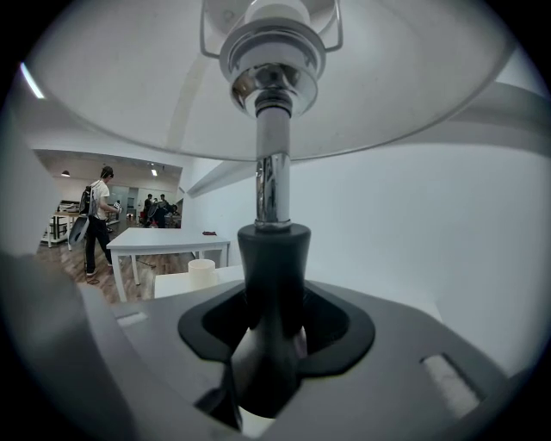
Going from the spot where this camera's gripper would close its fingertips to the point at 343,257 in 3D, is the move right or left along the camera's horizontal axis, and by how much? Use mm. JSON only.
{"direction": "right", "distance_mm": 266}

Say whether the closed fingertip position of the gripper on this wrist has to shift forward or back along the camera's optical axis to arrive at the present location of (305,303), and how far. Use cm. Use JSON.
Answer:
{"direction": "back", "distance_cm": 2.3}

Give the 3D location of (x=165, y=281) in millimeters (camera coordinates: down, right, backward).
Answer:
(225, -393, -344)

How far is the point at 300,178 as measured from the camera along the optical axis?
0.65m

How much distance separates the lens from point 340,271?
470mm

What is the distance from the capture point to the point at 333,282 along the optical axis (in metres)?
0.48

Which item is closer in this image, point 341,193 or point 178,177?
point 341,193

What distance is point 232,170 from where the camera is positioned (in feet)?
4.08

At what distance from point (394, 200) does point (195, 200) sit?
9.324 feet

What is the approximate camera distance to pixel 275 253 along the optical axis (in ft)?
0.21

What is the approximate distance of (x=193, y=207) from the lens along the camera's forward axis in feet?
8.01

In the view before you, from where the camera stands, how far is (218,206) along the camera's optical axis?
4.689 ft

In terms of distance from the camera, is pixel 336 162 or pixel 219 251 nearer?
pixel 336 162

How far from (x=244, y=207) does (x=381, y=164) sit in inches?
36.48

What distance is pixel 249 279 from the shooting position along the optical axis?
0.07m

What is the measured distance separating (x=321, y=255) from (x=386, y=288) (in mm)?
286

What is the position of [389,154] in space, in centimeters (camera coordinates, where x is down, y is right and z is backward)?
(-22.6, 40.4, -35.5)

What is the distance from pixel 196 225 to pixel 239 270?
2.03 meters

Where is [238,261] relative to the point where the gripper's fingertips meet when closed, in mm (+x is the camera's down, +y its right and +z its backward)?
(317, -317, -921)

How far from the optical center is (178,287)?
33.6 cm

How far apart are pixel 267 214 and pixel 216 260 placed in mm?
1480

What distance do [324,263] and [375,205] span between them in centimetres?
31.1

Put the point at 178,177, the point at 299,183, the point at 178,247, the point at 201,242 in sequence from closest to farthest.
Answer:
the point at 299,183 < the point at 178,247 < the point at 201,242 < the point at 178,177

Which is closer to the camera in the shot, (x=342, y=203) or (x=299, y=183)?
(x=342, y=203)

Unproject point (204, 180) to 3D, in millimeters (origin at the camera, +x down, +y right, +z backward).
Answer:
(-520, -1036, -1660)

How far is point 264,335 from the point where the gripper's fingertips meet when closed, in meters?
0.05

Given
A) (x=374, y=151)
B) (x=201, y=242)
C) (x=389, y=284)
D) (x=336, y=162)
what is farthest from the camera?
(x=201, y=242)
